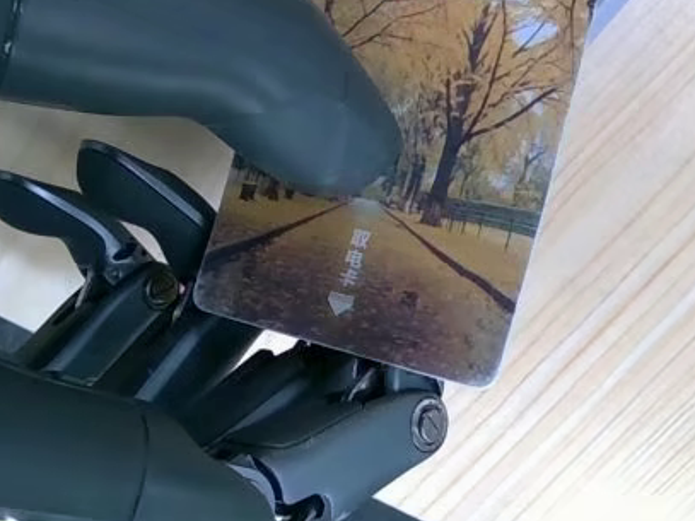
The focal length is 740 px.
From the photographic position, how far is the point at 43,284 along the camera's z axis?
22.7 centimetres

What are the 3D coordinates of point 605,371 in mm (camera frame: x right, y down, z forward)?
(84, 36, 235)

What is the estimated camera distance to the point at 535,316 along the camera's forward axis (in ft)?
0.74

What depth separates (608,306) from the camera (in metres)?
0.23

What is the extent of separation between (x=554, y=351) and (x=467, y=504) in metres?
0.07

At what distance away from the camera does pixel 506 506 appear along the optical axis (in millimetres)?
256

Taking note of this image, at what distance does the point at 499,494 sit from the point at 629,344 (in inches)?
2.74

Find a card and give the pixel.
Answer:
(407,111)

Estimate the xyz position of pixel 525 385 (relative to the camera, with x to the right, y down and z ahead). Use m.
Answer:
(0.057, 0.040, 0.235)

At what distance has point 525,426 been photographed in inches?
9.52

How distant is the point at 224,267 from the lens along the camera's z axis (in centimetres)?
13.6

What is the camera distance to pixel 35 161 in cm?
21.2

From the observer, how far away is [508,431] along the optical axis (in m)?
0.24
